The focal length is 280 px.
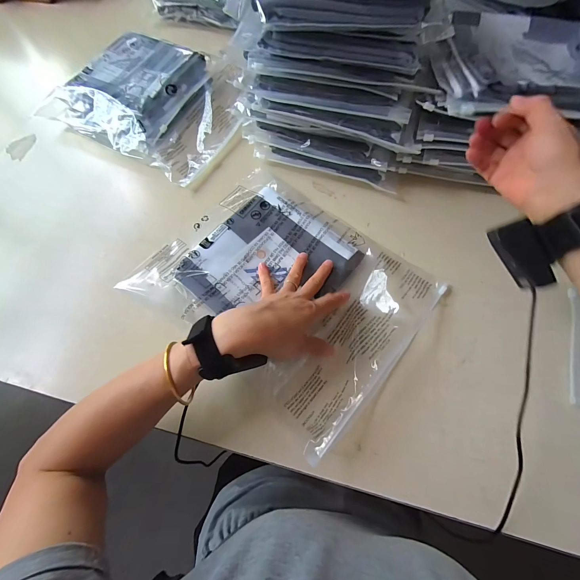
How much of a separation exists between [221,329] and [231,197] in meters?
0.25

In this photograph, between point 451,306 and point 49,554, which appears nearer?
point 49,554

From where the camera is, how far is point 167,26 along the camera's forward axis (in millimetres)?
676

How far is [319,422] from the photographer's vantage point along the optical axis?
315mm

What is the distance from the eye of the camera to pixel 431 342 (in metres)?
0.37

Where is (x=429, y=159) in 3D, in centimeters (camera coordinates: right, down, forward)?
(20.6, -19.3, 41.9)

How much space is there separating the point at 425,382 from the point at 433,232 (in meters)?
0.23

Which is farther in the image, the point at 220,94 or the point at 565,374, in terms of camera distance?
the point at 220,94

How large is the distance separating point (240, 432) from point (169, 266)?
231 mm

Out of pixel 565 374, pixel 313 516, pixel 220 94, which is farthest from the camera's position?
pixel 220 94

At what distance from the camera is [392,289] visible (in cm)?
37.5

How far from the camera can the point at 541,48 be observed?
1.220 ft

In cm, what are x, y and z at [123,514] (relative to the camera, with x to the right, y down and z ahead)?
(-47.8, 64.6, 81.5)

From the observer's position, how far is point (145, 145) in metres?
0.49

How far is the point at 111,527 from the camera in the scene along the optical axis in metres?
0.79

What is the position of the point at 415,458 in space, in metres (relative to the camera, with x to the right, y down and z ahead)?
(0.143, 0.192, 0.324)

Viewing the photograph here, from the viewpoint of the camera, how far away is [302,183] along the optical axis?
48.3 centimetres

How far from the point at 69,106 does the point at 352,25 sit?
519 millimetres

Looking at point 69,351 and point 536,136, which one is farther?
point 69,351

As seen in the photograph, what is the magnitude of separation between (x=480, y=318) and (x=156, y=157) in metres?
0.57

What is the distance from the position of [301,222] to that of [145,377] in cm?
28.2

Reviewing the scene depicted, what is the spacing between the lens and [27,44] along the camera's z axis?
0.82 meters

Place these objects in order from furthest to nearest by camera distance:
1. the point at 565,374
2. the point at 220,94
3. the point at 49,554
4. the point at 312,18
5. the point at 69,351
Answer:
1. the point at 69,351
2. the point at 220,94
3. the point at 565,374
4. the point at 312,18
5. the point at 49,554
